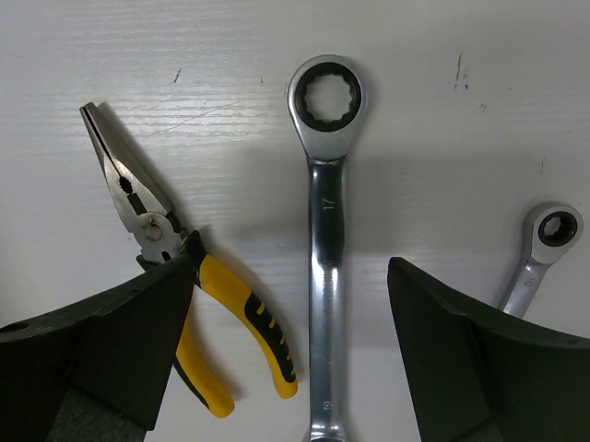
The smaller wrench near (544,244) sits 0.155 metres from the camera.
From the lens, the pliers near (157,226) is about 0.161 metres away.
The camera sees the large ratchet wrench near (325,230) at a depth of 0.160 metres.
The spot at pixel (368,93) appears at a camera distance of 0.148 metres.
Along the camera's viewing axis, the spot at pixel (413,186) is 0.159 metres out.
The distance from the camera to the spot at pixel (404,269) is 0.126 metres.
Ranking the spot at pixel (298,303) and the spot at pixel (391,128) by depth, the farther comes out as the spot at pixel (298,303).
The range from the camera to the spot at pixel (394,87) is 0.147 metres.
